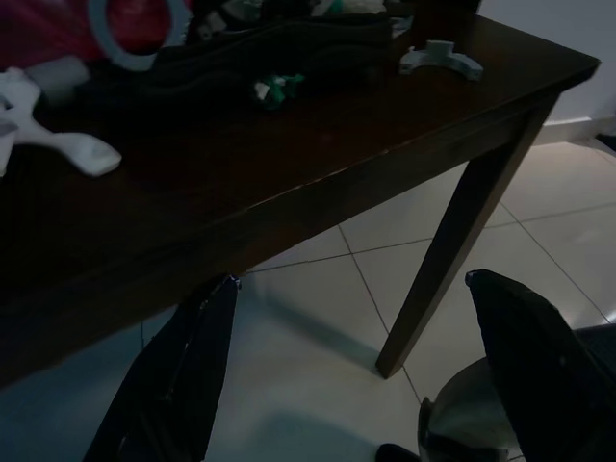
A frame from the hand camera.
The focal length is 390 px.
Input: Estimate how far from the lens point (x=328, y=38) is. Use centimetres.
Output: approx. 27.2 centimeters
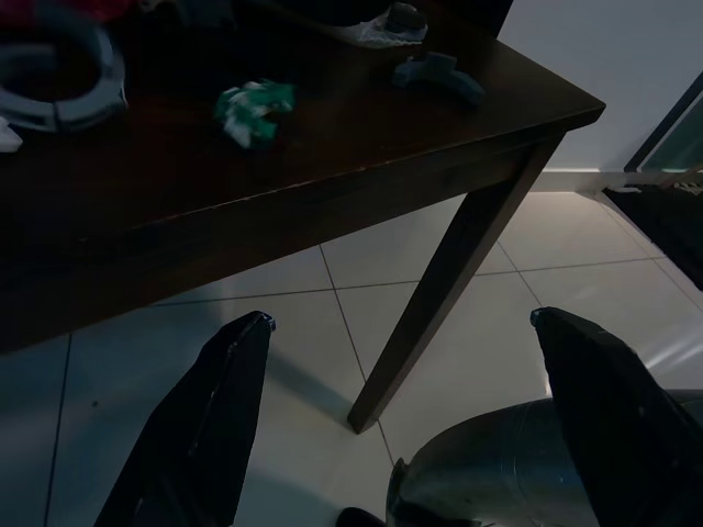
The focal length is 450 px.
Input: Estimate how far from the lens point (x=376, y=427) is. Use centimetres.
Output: approx. 91.8 centimeters
